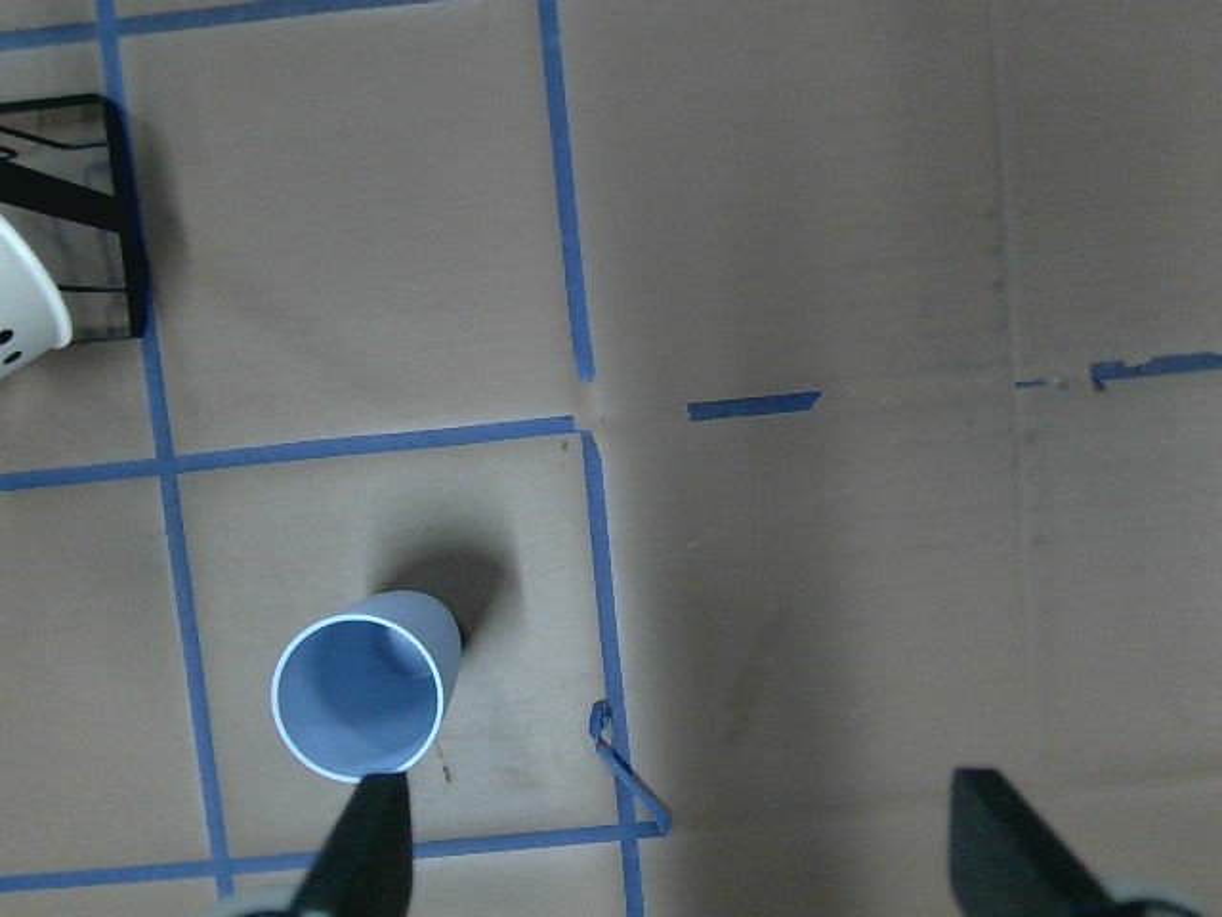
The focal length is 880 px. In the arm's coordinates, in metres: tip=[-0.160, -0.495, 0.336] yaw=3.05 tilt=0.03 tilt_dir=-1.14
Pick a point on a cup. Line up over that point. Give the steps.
Cup: at (363, 682)
Spot straight below the gripper: (647, 515)
Offset right in the picture ≈ -0.156 m
Offset up in the picture ≈ -0.088 m
Picture right, in the arm's axes = (cos(yaw), sin(yaw)) = (cos(3.05), sin(3.05)) = (-0.996, 0.091)
Picture up, in the arm's axes = (-sin(yaw), cos(yaw)) = (-0.091, -0.996)
Move = offset right × picture right + offset up × picture up = -0.156 × (-0.996, 0.091) + (-0.088) × (-0.091, -0.996) = (0.163, 0.073) m
Target = tip + move = (-0.160, -0.495) + (0.163, 0.073) = (0.003, -0.422) m
Length of the move = √(0.163² + 0.073²) = 0.179 m
Lined up already (within 0.02 m)? 0.179 ≥ 0.02, so no
